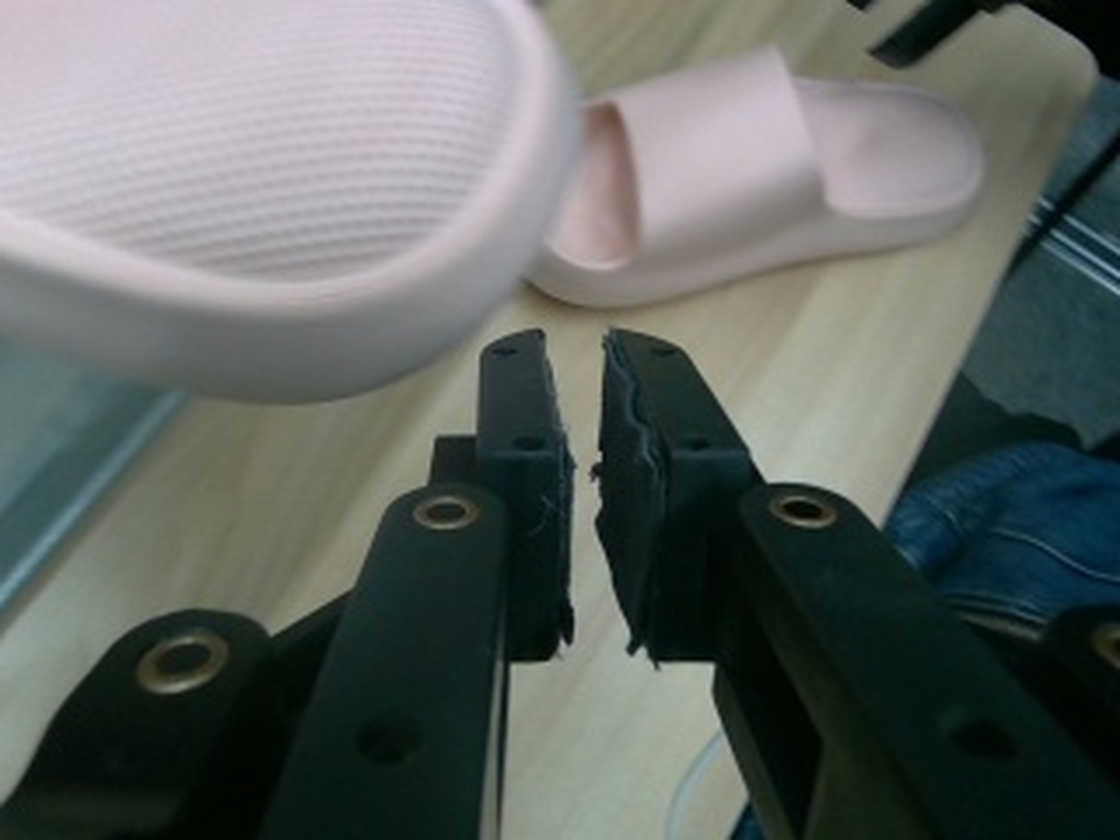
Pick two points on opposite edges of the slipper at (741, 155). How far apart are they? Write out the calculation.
Actual size ≈ 9.3 cm
Endpoints: (721, 66), (767, 267)
Size in pixels = √((767 - 721)² + (267 - 66)²) = 206 px
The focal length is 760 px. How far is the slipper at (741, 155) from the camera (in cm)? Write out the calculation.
Depth = focal length × actual size / size in pixels = 760 × 9.3 / 206 = 34.3 cm
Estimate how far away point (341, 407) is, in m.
0.333
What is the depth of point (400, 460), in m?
0.329
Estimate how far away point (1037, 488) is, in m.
0.376
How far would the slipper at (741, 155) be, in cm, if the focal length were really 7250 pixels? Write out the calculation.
Depth = focal length × actual size / size in pixels = 7250 × 9.3 / 206 = 327.3 cm
